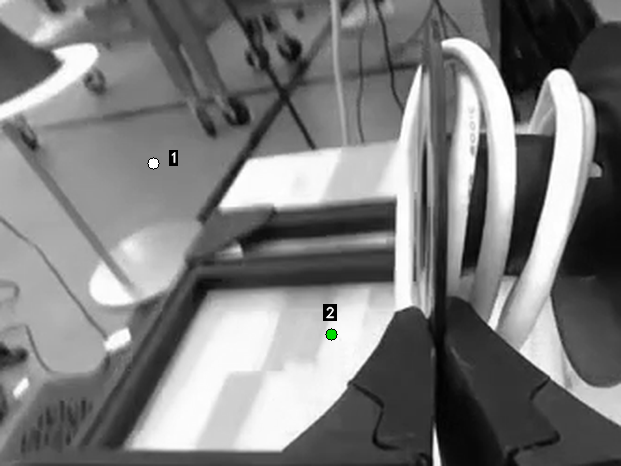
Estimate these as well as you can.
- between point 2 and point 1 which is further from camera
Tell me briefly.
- Farther: point 1
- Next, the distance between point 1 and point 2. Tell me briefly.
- My estimate is 2.24 meters.
